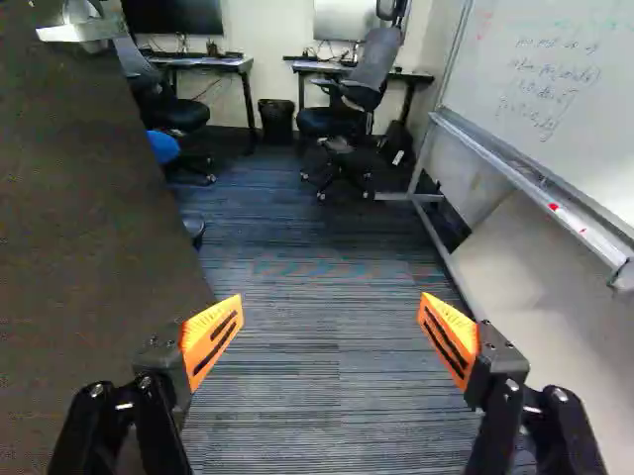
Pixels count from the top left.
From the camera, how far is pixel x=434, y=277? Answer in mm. Around 1346 mm.
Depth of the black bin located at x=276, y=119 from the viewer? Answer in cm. Around 245 cm.
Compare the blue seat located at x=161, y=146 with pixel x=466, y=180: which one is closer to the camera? The blue seat located at x=161, y=146.
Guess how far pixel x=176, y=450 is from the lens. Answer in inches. Around 3 in.
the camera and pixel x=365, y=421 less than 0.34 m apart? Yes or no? No.
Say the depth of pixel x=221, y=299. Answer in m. Around 1.16 m.
